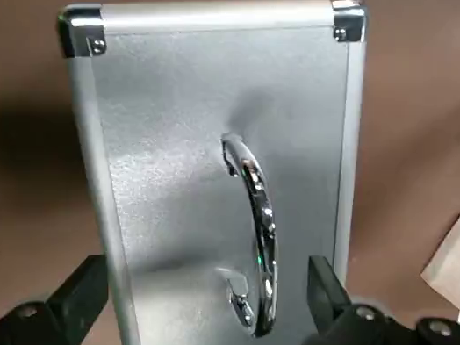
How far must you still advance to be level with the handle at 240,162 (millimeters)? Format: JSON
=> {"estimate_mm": 14}
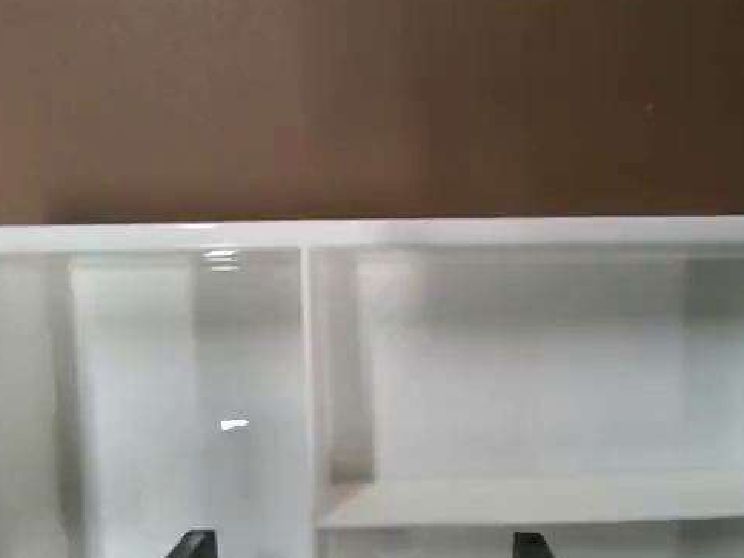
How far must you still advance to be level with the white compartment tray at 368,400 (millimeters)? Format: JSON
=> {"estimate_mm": 21}
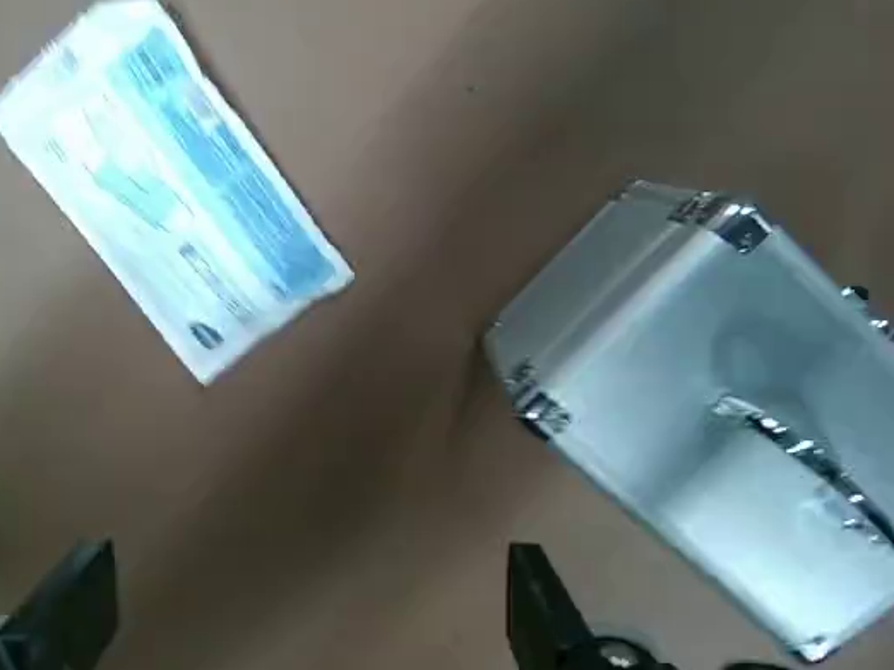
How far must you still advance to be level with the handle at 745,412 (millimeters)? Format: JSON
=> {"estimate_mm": 181}
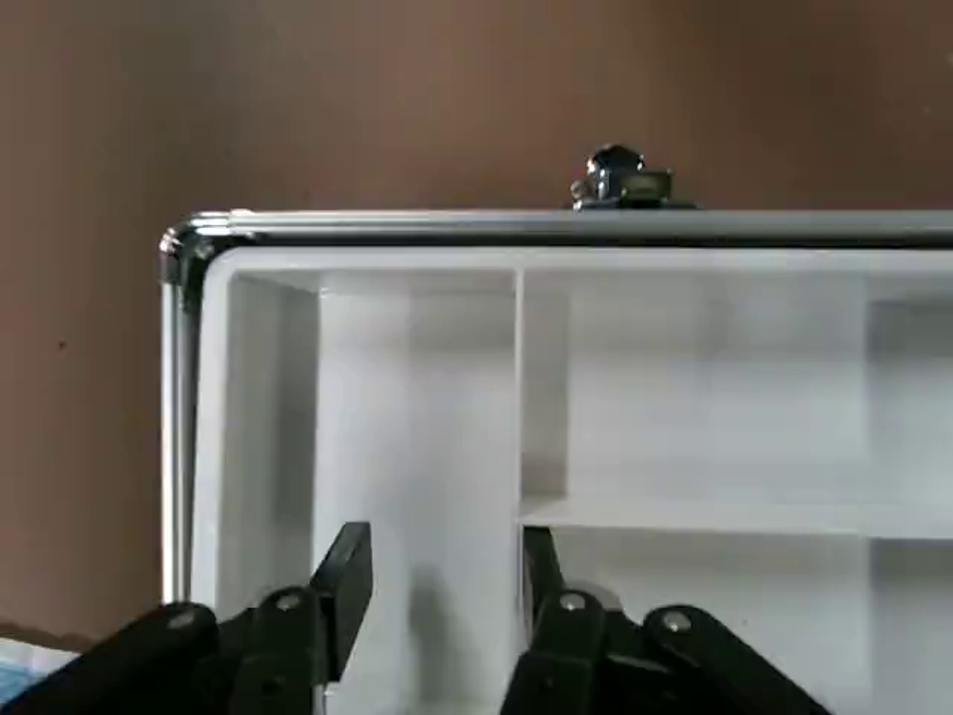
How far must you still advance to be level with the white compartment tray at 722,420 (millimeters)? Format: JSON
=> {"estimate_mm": 27}
